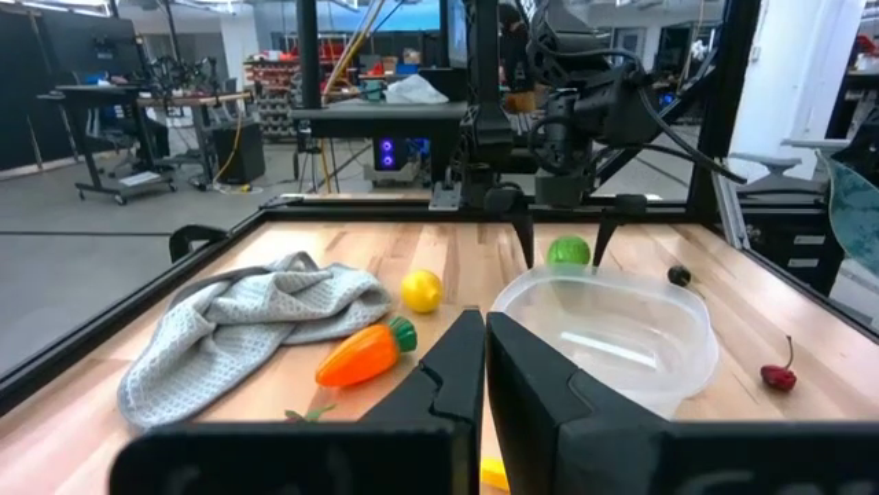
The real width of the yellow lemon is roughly 1.7 inches.
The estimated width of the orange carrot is 1.5 inches.
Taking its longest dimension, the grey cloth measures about 9.1 inches.
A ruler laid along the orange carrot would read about 3.5 inches.
